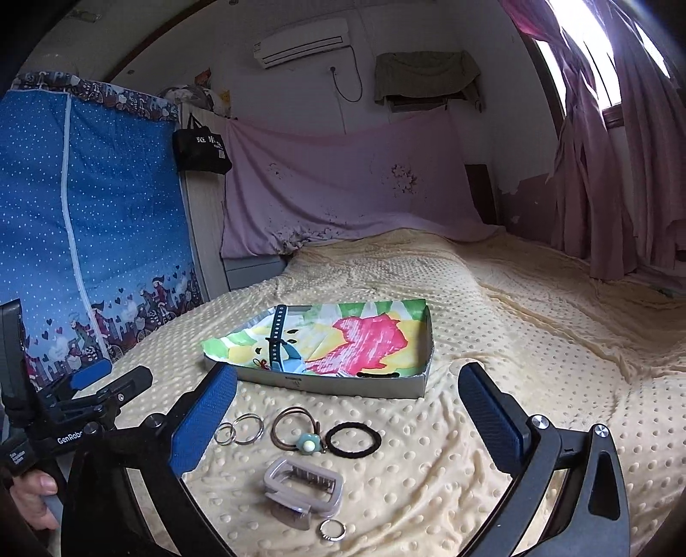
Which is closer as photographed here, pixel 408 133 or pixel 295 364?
pixel 295 364

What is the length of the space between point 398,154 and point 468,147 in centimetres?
52.8

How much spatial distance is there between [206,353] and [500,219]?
1.886 metres

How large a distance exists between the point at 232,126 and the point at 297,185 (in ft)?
2.697

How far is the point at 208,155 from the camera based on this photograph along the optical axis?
1203 millimetres

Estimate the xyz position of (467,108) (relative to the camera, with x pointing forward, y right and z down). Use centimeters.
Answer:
(144.2, 90.1, -132.6)

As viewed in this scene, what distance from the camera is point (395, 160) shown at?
1.646 m

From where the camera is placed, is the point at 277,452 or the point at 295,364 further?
the point at 295,364

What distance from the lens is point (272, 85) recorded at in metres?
1.636

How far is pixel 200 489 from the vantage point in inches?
6.64

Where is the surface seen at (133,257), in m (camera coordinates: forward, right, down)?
(0.848, -0.898, -0.134)

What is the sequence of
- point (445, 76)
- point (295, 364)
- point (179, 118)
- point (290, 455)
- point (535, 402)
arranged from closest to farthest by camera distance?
point (290, 455), point (535, 402), point (295, 364), point (179, 118), point (445, 76)

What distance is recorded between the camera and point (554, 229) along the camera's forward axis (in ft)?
2.833

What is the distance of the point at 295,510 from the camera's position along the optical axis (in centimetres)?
13.9

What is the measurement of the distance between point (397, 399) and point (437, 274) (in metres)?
0.542

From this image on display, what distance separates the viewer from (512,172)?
50.24 inches

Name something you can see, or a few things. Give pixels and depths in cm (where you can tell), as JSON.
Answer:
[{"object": "dotted yellow blanket", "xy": [492, 307]}, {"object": "shallow grey box", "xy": [377, 385], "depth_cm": 28.3}, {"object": "pale green flower bead", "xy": [309, 445], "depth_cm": 21.7}, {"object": "dark watch strap", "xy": [276, 338], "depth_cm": 32.9}, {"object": "black hair elastic", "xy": [353, 437], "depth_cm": 23.5}]

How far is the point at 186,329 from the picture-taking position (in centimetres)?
54.3
